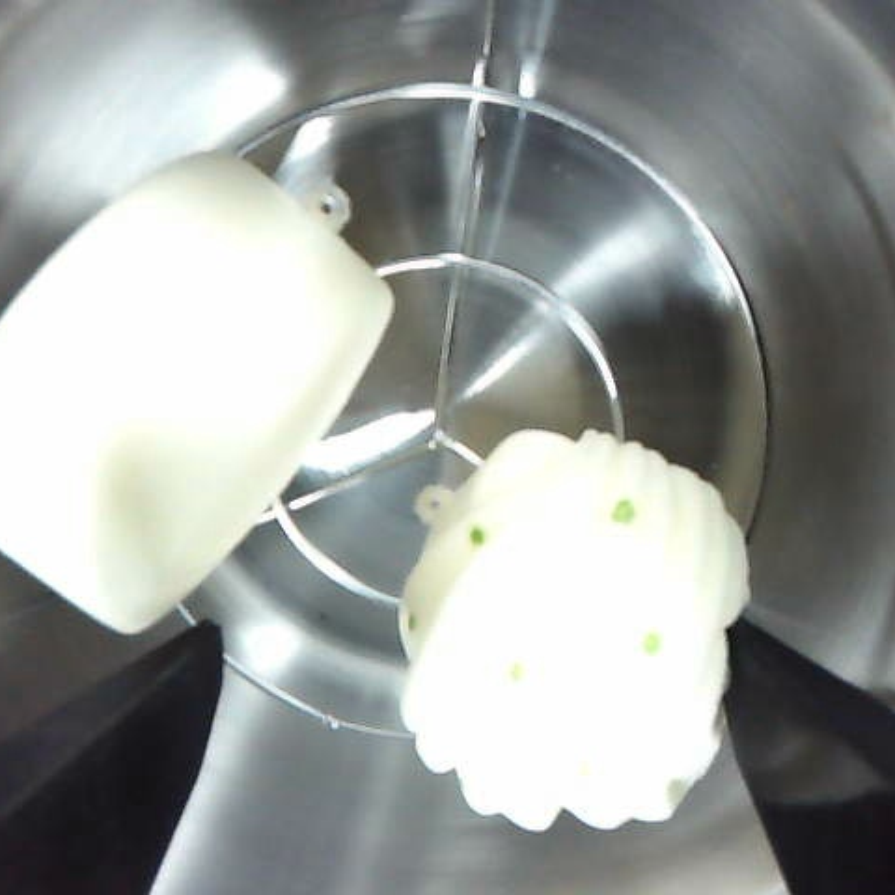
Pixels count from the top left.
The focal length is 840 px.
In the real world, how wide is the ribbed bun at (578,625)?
Probably around 4.6 cm.
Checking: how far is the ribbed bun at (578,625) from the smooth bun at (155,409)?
That's roughly 5.9 cm.
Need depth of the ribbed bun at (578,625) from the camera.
It's 10.9 cm away.
